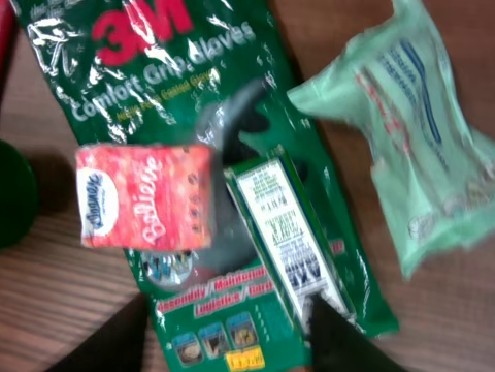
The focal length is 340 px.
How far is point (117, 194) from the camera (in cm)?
17.5
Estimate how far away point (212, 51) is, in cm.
18.5
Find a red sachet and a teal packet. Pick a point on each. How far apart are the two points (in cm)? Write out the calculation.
Red sachet: at (143, 185), depth ≈ 17.2 cm
Teal packet: at (455, 184), depth ≈ 14.6 cm
Offset in the image plane ≈ 14.3 cm
Depth offset = 17.2 - 14.6 = 2.6 cm
Straight-line distance = √(offset in the image plane² + depth offset²) = √(14.3² + 2.6²) = 14.5 cm
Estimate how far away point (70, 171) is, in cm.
22.1
